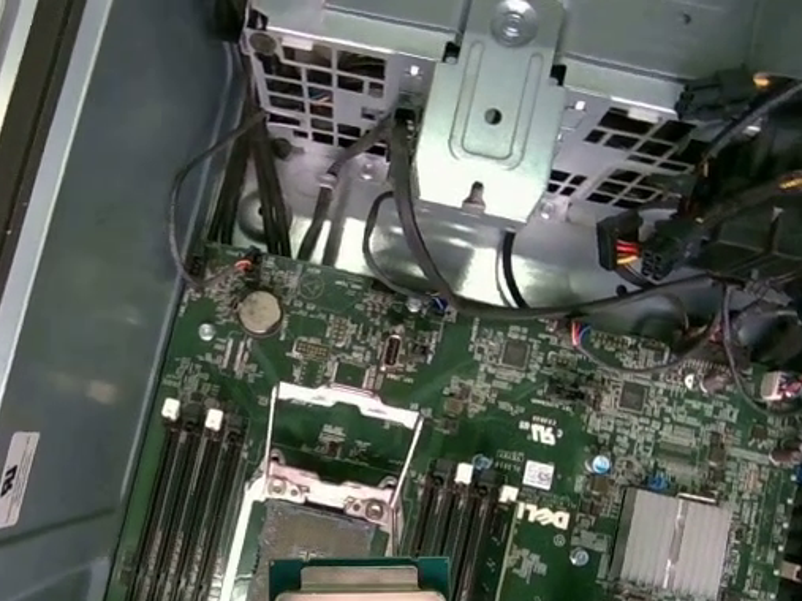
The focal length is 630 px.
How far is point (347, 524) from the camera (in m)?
0.291
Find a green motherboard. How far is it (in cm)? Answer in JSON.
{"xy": [541, 443], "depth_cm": 29.5}
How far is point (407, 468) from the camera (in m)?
0.295
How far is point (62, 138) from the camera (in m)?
0.158
